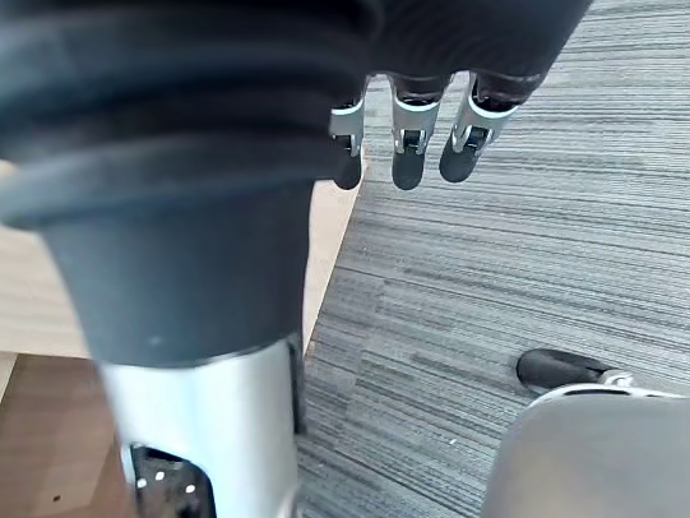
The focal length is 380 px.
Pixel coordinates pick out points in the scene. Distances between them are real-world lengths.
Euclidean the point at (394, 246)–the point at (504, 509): 611 millimeters
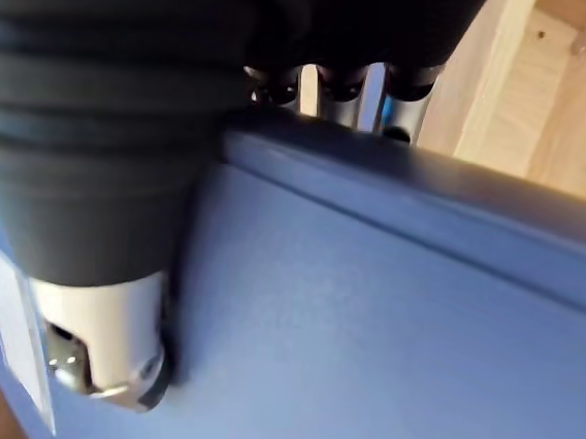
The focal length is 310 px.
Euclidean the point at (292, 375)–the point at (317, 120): 63 millimeters
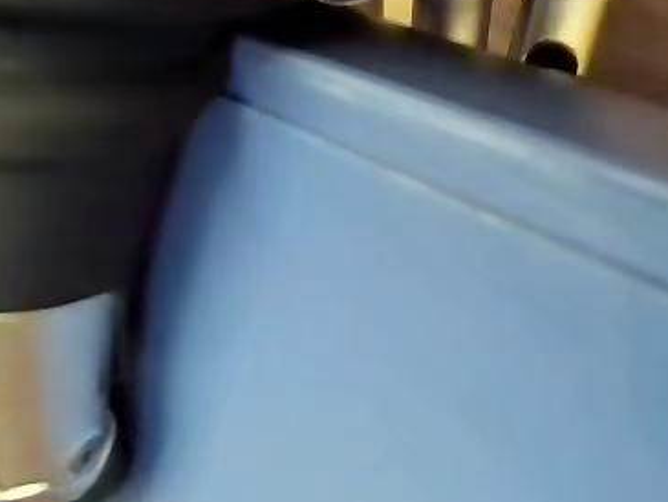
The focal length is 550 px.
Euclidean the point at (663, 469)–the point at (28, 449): 84 millimeters
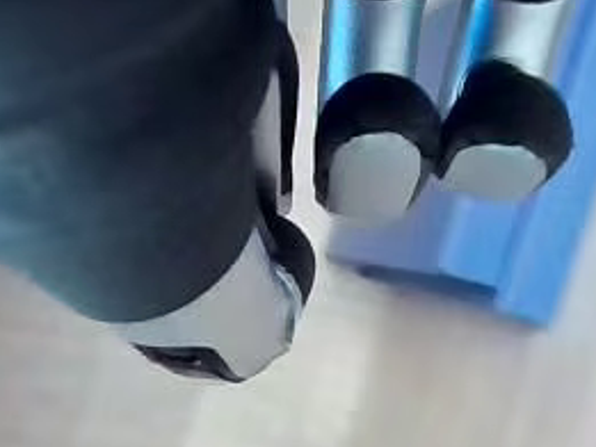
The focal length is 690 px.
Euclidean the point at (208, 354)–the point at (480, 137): 56 millimeters
